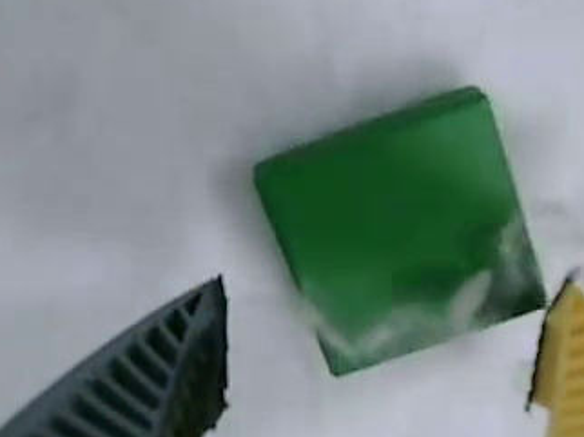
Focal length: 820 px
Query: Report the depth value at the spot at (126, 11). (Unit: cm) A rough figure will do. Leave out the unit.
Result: 12
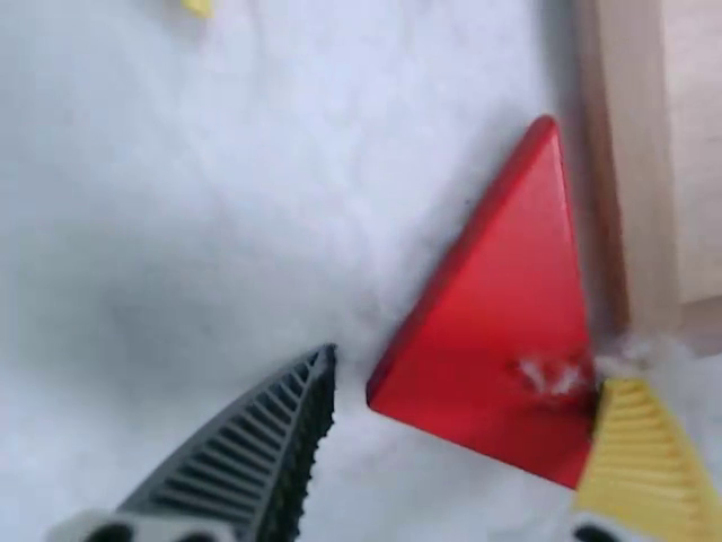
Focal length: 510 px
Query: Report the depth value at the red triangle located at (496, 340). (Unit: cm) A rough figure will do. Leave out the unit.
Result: 11
